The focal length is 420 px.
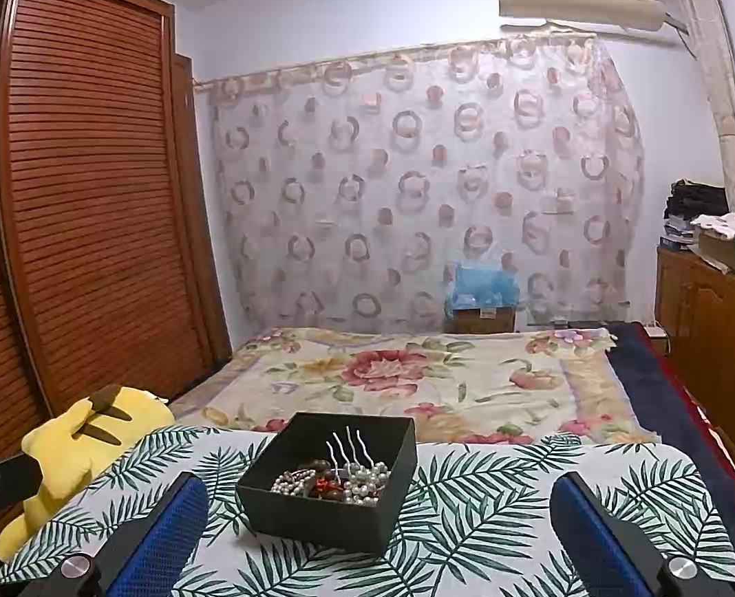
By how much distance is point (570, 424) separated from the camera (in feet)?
2.89

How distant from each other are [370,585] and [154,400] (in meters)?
0.71

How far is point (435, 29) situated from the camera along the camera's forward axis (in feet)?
6.24

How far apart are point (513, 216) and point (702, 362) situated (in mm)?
1176

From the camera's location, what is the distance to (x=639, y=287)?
1954 millimetres

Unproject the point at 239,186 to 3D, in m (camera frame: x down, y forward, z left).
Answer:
(-0.661, 2.313, 0.728)

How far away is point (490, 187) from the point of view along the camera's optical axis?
2060 mm

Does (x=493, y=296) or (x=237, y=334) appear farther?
(x=237, y=334)

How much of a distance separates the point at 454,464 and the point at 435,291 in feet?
6.17

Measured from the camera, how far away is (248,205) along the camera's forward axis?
7.652 feet

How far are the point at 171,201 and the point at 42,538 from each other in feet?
4.03

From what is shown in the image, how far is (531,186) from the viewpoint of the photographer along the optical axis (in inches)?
78.45

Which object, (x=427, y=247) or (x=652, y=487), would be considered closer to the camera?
(x=652, y=487)

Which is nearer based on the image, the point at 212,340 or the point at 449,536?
the point at 449,536

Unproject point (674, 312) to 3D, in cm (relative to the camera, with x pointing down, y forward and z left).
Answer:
(1.3, 171.8, -152.2)

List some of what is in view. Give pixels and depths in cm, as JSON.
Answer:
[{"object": "bed", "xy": [423, 378], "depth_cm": 123.7}, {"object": "patterned curtain", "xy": [423, 186], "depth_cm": 212.8}, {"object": "slatted wardrobe", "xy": [38, 186], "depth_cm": 78.5}]

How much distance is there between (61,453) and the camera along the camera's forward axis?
0.56 m

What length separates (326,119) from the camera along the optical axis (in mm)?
2133
